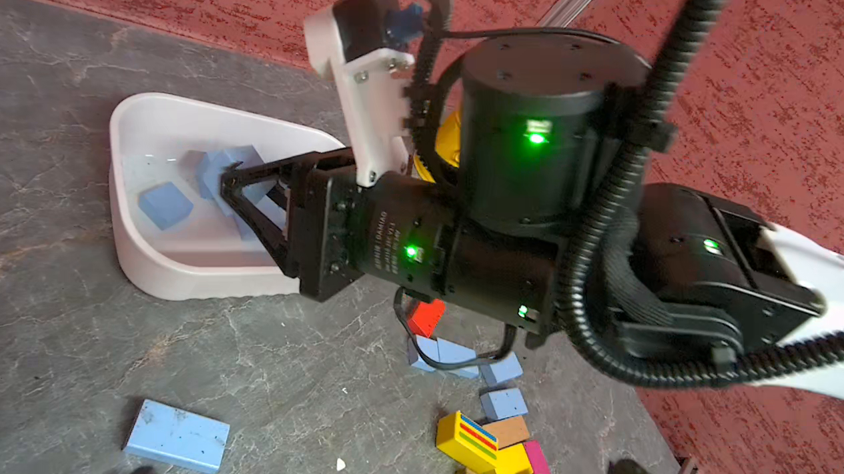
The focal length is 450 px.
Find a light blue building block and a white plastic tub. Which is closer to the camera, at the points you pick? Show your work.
Light blue building block: at (179, 438), depth ≈ 29.8 cm
White plastic tub: at (187, 124), depth ≈ 40.3 cm
Compare the depths: 29.8 < 40.3
Answer: light blue building block
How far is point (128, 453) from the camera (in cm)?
28.9
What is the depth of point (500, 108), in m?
0.154
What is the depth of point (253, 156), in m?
0.459
